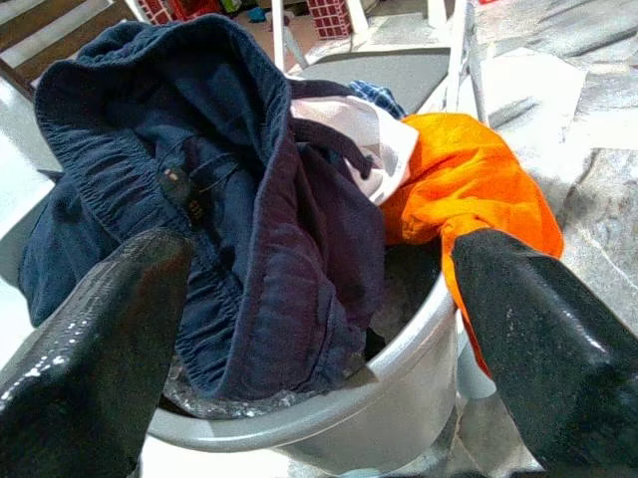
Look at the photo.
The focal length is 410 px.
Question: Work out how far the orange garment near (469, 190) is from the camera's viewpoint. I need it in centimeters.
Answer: 25.5 centimeters

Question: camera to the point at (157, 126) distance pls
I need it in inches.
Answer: 8.8 inches

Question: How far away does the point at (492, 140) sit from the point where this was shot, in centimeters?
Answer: 27.8 centimeters

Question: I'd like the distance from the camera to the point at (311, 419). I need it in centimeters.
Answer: 20.4 centimeters

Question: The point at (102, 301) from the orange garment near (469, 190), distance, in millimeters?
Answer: 233 millimeters

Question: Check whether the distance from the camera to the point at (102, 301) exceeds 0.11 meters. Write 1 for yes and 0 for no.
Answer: 0

